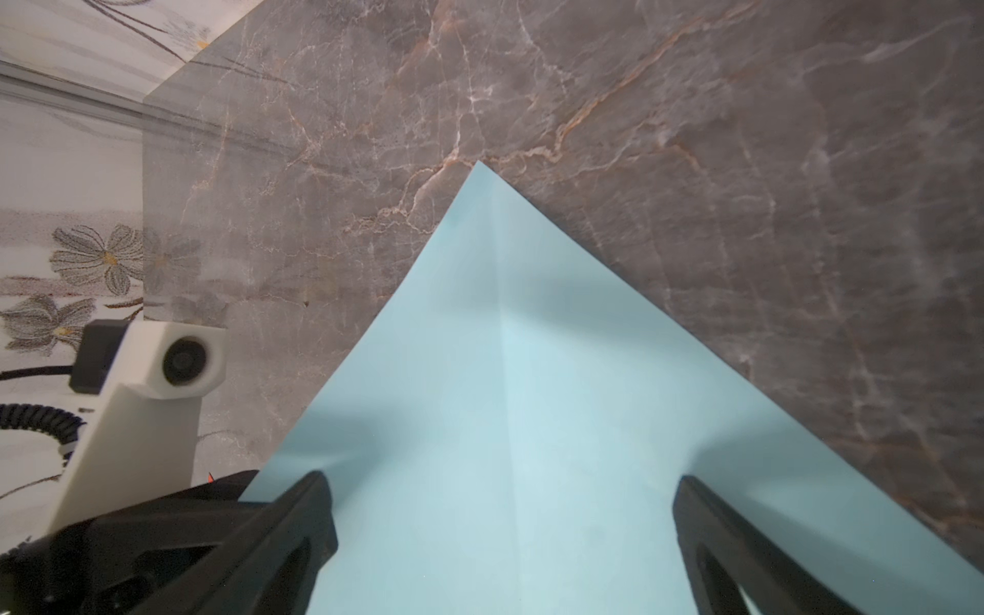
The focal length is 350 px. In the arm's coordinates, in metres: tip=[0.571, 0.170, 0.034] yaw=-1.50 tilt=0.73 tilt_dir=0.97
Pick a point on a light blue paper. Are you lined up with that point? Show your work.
Light blue paper: pixel (507, 428)
Going straight down, the gripper lands at: (537, 464)
Error right in the picture ~ -0.011 m
Error up in the picture ~ 0.010 m
Picture right, in the arm's axes = (cos(yaw), sin(yaw)) = (cos(-1.50), sin(-1.50)) = (0.071, -0.997)
Picture up, in the arm's axes = (-sin(yaw), cos(yaw)) = (0.997, 0.071)
Move = error right * picture right + error up * picture up = -0.011 * (0.071, -0.997) + 0.010 * (0.997, 0.071) = (0.009, 0.012) m
Target = tip + move = (0.571, 0.170) + (0.009, 0.012) = (0.580, 0.182) m
Distance to move = sqrt(0.009**2 + 0.012**2) = 0.015 m
Lined up (within 0.02 m)? 0.015 < 0.02, so yes
